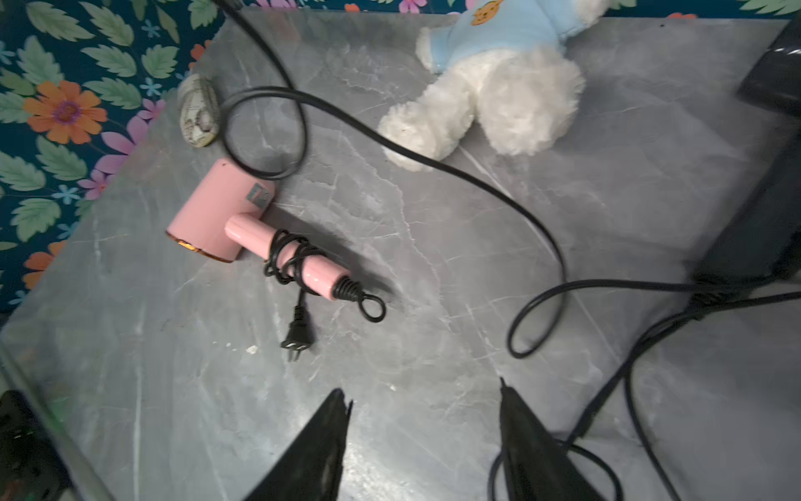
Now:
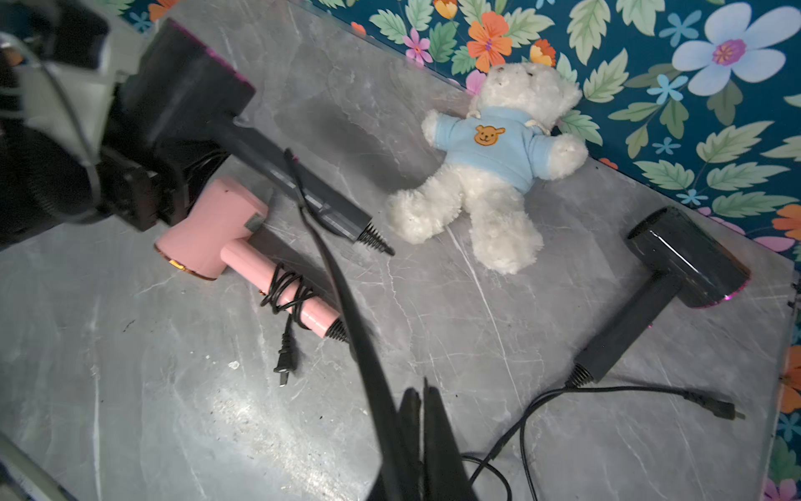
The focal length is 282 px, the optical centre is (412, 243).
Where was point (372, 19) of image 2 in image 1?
out of view
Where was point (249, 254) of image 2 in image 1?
[251, 226]
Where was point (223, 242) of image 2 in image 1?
[226, 217]
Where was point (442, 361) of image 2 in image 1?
[484, 311]
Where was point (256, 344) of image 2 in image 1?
[272, 324]
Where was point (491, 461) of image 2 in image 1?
[579, 441]
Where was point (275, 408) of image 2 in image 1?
[292, 393]
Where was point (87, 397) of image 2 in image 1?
[132, 397]
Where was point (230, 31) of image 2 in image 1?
[242, 55]
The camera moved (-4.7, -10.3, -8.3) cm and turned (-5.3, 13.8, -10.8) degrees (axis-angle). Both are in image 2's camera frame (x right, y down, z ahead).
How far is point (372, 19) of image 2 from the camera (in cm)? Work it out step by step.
In image 1: out of view, so can't triangulate
Estimated depth ≈ 49.5 cm
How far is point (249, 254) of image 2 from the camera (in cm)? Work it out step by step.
In image 1: (251, 226)
Lens distortion: small
With the camera's turn undone = (251, 226) rotated by (5.3, -13.8, 10.8) degrees = (151, 150)
Shift in y = 150 − 254 = -104 px
Pixels from centre = 150 − 243 = -93 px
Depth = (focal length × move down − pixels from centre × move ahead) / shift = (282 × (-10.3) − (-93) × (-8.3)) / (-104) = (-2904.6 − 771.9) / (-104) = -3676.5 / (-104) = 35.4 cm
